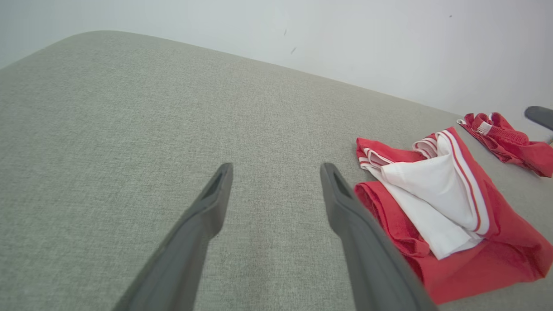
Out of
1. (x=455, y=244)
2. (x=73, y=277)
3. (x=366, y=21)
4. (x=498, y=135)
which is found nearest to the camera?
(x=73, y=277)

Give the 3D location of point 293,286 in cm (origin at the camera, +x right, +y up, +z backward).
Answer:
(1.3, -10.3, -17.5)

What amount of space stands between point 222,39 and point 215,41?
1.9 cm

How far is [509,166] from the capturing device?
0.409 meters

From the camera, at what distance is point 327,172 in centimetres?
9.7

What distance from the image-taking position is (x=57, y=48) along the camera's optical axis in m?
0.293

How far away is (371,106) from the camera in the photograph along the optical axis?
408 mm

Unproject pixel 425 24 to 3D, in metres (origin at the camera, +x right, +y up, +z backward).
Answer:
(0.387, 0.341, -0.541)

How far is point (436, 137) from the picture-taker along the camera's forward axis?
0.868ft

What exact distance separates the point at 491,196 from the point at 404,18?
1.631ft

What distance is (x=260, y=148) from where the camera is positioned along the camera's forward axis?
0.251m

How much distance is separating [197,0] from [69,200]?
47.8 cm

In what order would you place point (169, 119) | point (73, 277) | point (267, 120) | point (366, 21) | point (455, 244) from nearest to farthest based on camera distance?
point (73, 277) < point (455, 244) < point (169, 119) < point (267, 120) < point (366, 21)

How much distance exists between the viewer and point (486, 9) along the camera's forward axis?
0.524 metres

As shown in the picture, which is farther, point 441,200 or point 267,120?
point 267,120

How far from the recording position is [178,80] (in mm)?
301

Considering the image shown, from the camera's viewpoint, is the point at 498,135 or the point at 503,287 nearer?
the point at 503,287

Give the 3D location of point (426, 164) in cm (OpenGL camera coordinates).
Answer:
(15.8, -0.9, -23.0)

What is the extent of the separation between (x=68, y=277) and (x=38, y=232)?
0.039 m

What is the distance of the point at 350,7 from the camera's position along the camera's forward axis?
49.9cm

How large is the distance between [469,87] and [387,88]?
28.7 cm

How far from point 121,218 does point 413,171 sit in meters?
0.272

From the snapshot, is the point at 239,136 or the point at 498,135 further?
the point at 498,135
